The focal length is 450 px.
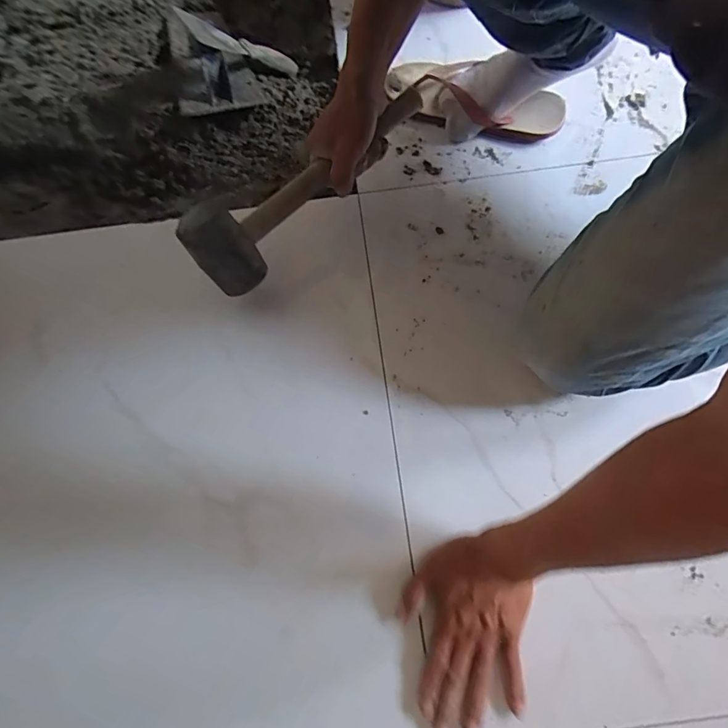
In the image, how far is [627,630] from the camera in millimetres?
408

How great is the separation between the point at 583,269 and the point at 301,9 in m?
0.669

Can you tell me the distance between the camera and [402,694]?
39.6cm

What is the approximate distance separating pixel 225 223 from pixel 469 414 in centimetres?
32.2

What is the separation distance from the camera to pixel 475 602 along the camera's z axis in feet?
1.281

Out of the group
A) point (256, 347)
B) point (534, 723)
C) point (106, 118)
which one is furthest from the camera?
point (106, 118)

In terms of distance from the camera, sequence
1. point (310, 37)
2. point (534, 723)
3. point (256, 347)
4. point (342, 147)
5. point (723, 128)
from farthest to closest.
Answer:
point (310, 37) → point (256, 347) → point (342, 147) → point (534, 723) → point (723, 128)

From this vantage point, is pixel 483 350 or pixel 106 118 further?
pixel 106 118

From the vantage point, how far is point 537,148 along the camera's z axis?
0.606 m

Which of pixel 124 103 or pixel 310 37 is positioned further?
pixel 310 37

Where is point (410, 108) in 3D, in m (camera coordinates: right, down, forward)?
(0.053, -0.289, 0.503)

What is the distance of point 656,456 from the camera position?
10.97 inches

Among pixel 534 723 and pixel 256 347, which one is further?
pixel 256 347

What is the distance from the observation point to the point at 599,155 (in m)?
0.601

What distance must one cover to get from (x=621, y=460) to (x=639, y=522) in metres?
0.048

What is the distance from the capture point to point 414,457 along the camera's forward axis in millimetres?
466

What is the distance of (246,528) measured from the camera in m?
0.455

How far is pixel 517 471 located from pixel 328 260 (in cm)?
35.8

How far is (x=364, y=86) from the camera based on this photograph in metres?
0.443

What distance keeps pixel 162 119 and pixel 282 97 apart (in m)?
0.173

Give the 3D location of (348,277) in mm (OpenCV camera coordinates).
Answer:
(-21, -119, 615)

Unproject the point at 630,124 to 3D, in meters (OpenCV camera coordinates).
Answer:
(0.368, -0.331, 0.617)

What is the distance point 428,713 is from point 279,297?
1.523 ft
